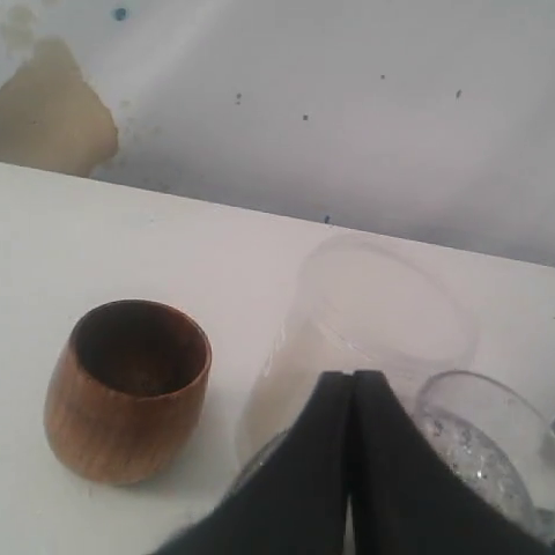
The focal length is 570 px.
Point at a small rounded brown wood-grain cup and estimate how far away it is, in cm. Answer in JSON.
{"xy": [128, 382], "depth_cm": 31.5}
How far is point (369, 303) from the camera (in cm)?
29.5
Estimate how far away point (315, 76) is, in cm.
54.4
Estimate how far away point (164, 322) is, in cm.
30.7
